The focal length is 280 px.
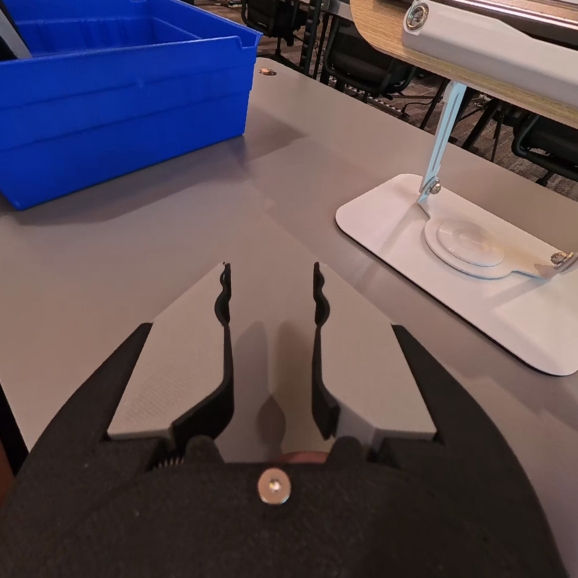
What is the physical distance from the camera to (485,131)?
260.6 cm

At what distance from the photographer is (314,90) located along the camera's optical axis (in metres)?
0.510

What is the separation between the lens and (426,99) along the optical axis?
2912 millimetres

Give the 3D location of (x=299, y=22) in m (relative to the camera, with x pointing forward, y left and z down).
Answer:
(2.260, -0.073, -2.108)

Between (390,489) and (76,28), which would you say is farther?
(76,28)

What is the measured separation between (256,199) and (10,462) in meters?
0.260

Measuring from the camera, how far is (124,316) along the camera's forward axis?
0.187 m

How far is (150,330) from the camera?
0.087 meters

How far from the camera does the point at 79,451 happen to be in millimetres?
55

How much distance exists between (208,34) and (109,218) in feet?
0.871

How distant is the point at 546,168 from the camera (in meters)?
1.412

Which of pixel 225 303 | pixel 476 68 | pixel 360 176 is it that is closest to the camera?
pixel 225 303

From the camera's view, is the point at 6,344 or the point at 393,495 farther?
the point at 6,344

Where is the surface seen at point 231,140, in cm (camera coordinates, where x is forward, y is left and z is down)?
(35.9, 7.5, -19.0)

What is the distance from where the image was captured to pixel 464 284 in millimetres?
253

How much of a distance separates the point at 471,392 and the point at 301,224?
19.0 centimetres

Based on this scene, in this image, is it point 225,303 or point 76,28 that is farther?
point 76,28

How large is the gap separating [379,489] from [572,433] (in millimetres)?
222

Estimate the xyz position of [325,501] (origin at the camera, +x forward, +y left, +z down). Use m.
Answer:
(0.048, -0.006, 0.036)

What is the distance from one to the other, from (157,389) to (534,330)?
27.9 centimetres

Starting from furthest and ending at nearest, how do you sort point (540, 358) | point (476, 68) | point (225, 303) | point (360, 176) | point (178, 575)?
point (360, 176), point (540, 358), point (476, 68), point (225, 303), point (178, 575)

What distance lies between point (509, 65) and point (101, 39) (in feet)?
1.477

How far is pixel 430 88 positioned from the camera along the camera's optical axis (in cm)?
312.8
